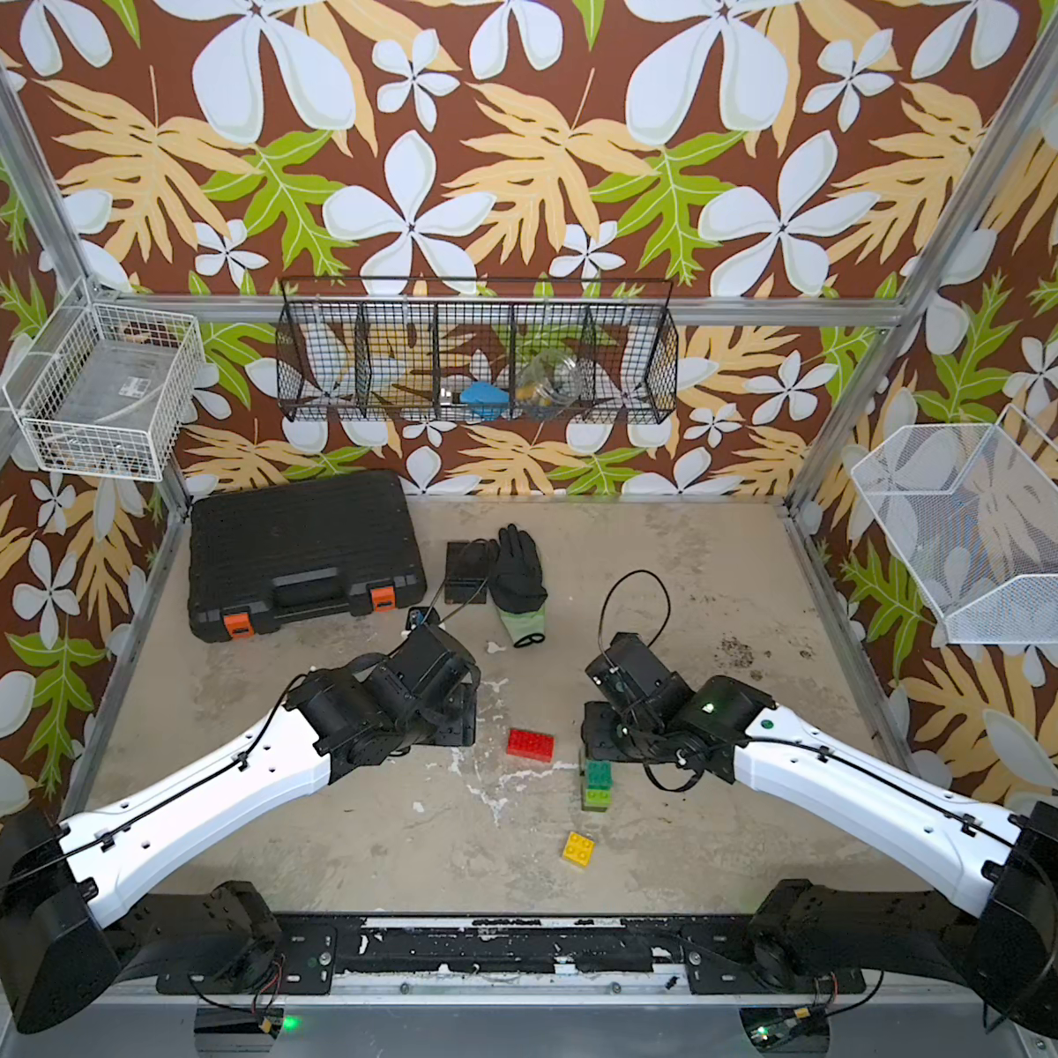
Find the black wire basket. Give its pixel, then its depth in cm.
(378, 348), 98.7 cm
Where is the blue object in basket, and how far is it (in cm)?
(489, 402), 95.4 cm
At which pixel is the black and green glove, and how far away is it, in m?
(517, 591), 1.079 m
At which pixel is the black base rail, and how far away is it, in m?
(696, 962), 0.752 m
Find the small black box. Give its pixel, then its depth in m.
(467, 572), 1.061 m
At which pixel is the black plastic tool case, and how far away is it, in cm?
(311, 547), 106.6 cm
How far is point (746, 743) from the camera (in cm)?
53.4
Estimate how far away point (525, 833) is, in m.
0.85
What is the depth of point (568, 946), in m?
0.77
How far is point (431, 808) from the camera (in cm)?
87.0
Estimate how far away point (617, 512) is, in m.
1.22
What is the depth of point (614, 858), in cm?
83.0
